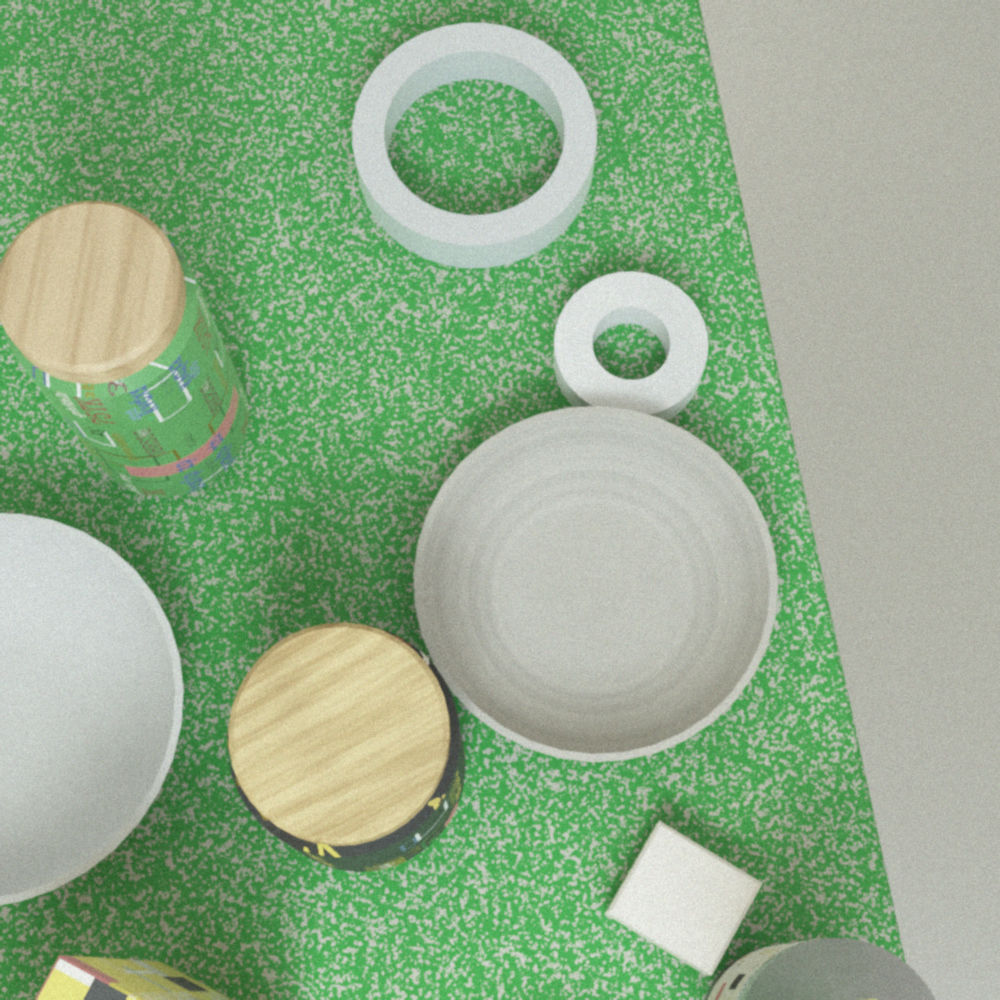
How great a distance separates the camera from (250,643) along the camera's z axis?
0.71 m

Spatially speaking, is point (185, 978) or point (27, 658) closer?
point (185, 978)

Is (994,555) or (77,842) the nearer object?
(77,842)

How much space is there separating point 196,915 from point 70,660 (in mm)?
112

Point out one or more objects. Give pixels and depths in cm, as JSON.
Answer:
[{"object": "bowl", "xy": [595, 584], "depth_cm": 70.9}, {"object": "jar", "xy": [124, 346], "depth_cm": 58.1}]

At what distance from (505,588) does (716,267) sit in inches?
6.56

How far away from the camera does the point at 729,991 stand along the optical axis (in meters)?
0.61

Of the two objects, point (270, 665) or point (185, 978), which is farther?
point (185, 978)

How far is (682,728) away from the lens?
67.1 centimetres

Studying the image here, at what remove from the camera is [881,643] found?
137.6 cm

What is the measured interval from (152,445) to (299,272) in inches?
5.15

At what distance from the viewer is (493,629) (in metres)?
0.70

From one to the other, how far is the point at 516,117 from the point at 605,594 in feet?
0.71

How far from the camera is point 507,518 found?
713mm

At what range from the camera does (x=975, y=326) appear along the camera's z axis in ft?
4.74

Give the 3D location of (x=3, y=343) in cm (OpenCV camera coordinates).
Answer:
(-20.9, -6.6, 74.2)

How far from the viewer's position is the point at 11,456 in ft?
2.39

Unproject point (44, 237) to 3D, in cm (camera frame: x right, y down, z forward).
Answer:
(-15.2, -8.8, 59.1)
